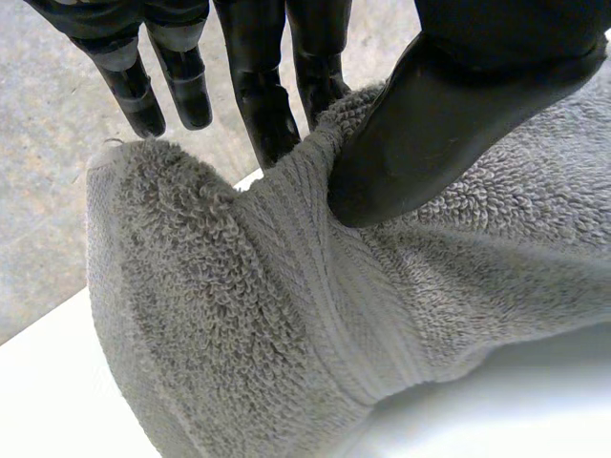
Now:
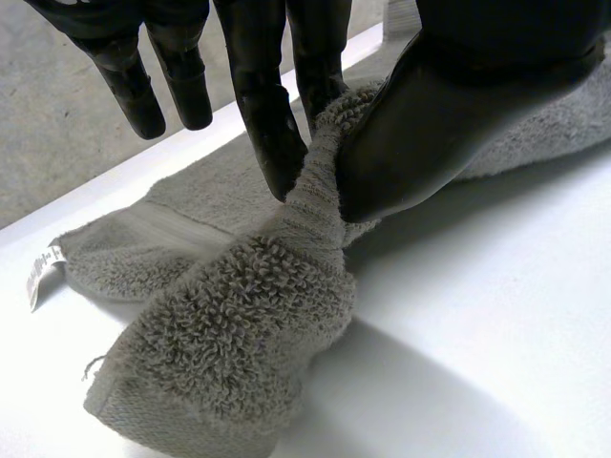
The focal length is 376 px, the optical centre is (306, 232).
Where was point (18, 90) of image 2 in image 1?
[78, 177]
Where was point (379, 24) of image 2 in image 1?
hidden
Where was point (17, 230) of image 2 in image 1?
[80, 305]
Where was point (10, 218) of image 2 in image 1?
[71, 292]
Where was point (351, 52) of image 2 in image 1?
hidden
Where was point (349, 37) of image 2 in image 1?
hidden
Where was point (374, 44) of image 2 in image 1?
hidden
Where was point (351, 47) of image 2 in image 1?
hidden
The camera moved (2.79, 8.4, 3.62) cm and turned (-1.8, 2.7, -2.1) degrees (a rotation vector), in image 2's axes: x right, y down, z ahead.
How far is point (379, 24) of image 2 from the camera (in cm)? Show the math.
In image 1: hidden, so can't triangulate
Estimated depth: about 88.1 cm
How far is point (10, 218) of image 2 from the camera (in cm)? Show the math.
In image 1: (71, 292)
Lens distortion: small
Without the rotation = (71, 292) rotated by (1.8, -2.7, 2.1) degrees = (45, 272)
Shift in y = 272 - 218 = 54 px
Pixels from centre = 272 - 232 = 40 px
Depth = (focal length * move down - pixels from centre * move ahead) / shift = (376 * 8.4 - 40 * 3.62) / 54 = (3158.4 - 144.8) / 54 = 3013.6 / 54 = 55.8 cm
